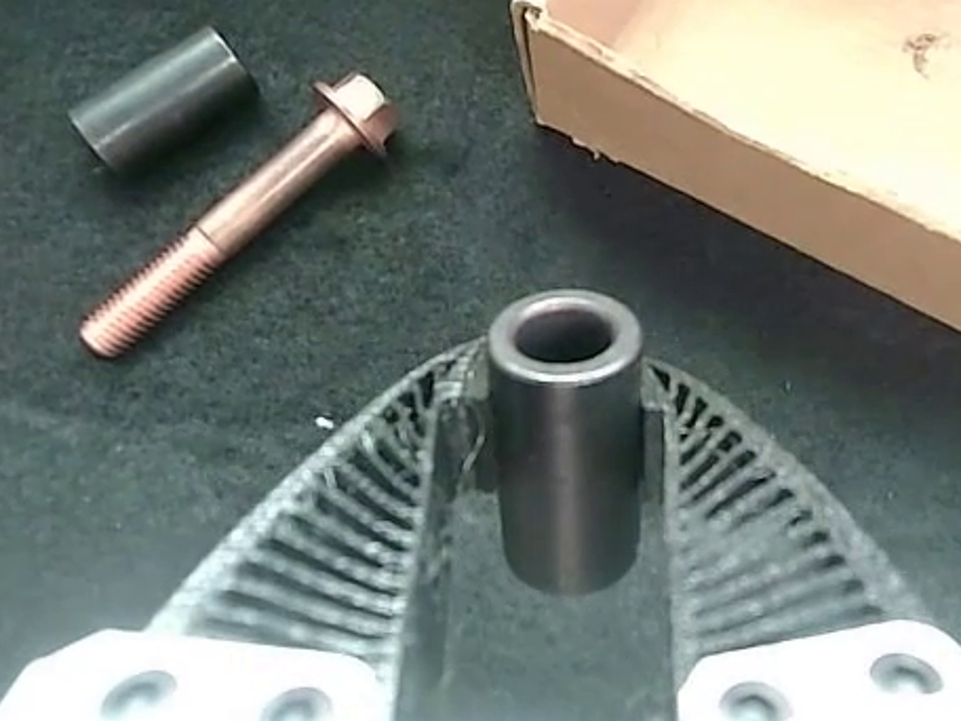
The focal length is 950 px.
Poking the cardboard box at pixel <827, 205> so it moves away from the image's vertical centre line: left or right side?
Left.
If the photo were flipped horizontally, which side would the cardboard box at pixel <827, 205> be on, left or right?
Left.
